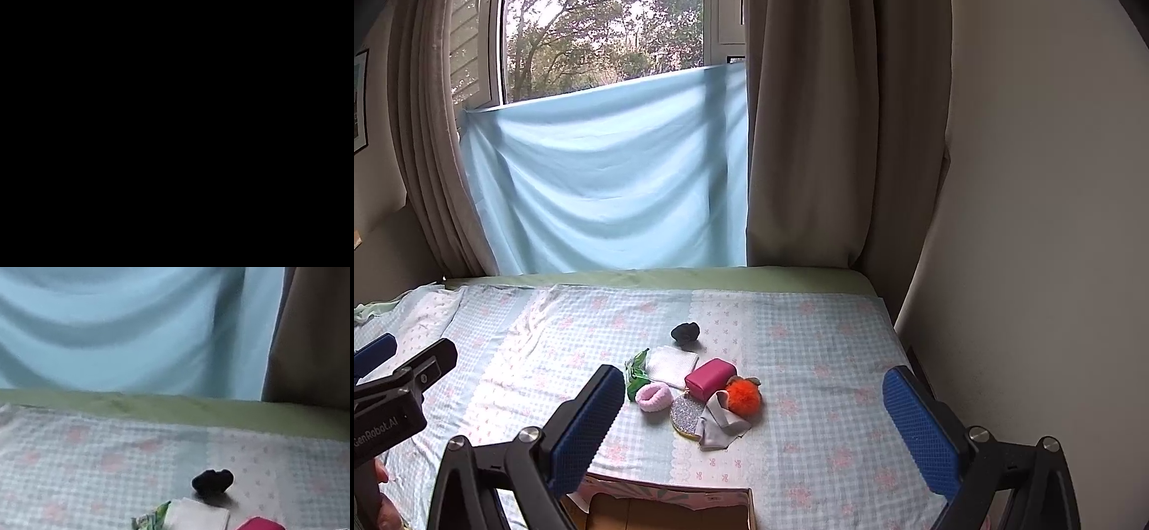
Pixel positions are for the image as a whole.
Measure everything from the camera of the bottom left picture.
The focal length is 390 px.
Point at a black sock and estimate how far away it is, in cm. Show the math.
Pixel: (212, 481)
Edge pixels: (194, 489), (233, 474)
Span in pixels = sqrt((233 - 194)**2 + (489 - 474)**2) = 42 px
Actual span ~ 7.7 cm
Depth = focal length * actual span / span in pixels = 390 * 7.7 / 42 = 71.5 cm
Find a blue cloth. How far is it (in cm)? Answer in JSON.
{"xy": [70, 269], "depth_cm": 99.6}
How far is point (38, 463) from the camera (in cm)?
77.5
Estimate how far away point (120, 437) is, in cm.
84.1
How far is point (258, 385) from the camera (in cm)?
117.4
